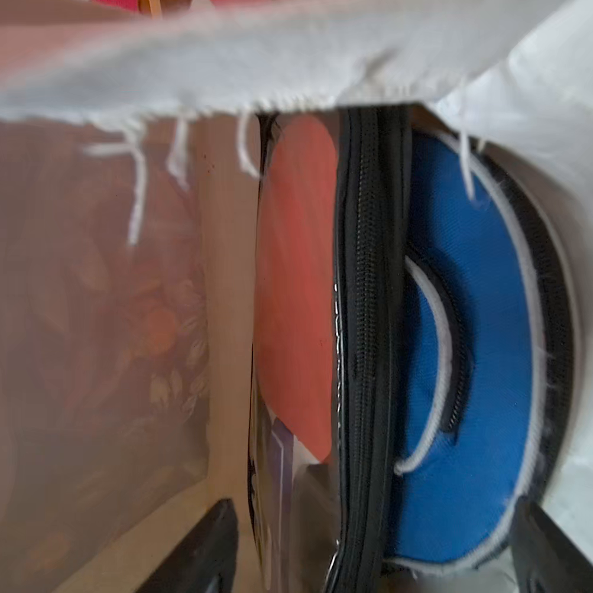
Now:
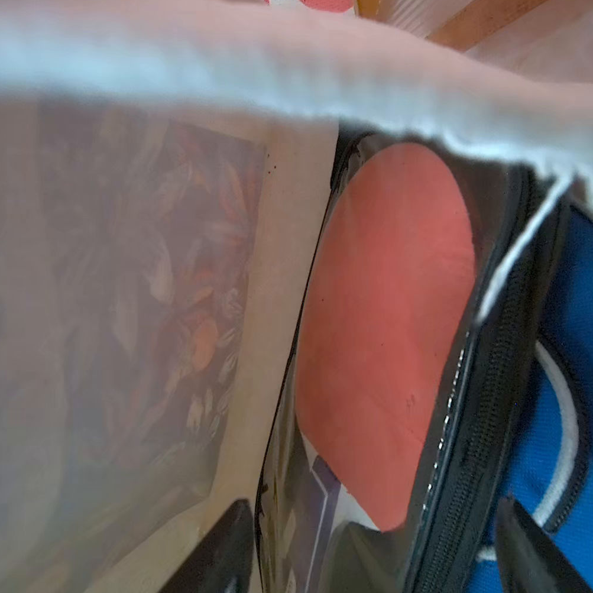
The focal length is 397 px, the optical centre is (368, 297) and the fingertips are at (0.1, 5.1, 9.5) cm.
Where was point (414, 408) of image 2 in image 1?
[324, 347]
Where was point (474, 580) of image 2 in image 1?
[397, 486]
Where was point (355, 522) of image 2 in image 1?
[304, 463]
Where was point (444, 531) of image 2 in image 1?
[355, 440]
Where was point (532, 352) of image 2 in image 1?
[403, 266]
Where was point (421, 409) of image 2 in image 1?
[327, 345]
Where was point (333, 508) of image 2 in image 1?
[290, 458]
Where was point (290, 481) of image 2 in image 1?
[261, 449]
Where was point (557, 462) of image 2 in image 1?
[437, 367]
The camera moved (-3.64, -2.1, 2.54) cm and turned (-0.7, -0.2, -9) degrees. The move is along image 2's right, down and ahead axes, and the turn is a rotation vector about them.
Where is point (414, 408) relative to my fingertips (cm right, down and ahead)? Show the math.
Match in image 1: (324, 347)
Lens distortion: small
Without the rotation = (324, 347) rotated by (0.7, 0.2, 9) degrees = (319, 335)
Shift in x = 319 - 414 = -95 px
Pixels from centre = 319 - 368 = -49 px
Depth = (focal length · move right - pixels from centre · move ahead) / shift = (397 · (-3.64) - (-49) · 2.54) / (-95) = (-1445.08 - (-124.46)) / (-95) = -1320.62 / (-95) = 13.9 cm
Right of the camera ≈ 1.6 cm
Down from the camera ≈ 3.7 cm
Offset = (right, down, depth) - fingertips = (1.6, 3.7, 13.9) - (0.1, 5.1, 9.5) = (1.5, -1.4, 4.4) cm
Between the fingers? no
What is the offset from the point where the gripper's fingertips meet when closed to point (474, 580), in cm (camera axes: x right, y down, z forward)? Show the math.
Match in image 1: (397, 486)
Lens distortion: small
Without the rotation = (397, 486) rotated by (0.7, 0.2, 9) degrees = (369, 482)
Shift in x = 369 - 474 = -105 px
Pixels from centre = 369 - 368 = 1 px
Depth = (focal length · move right - pixels from centre · move ahead) / shift = (397 · (-3.64) - 1 · 2.54) / (-105) = (-1445.08 - 2.54) / (-105) = -1447.62 / (-105) = 13.8 cm
Right of the camera ≈ 3.7 cm
Down from the camera ≈ 9.2 cm
Offset = (right, down, depth) - fingertips = (3.7, 9.2, 13.8) - (0.1, 5.1, 9.5) = (3.6, 4.1, 4.3) cm
Between the fingers? no
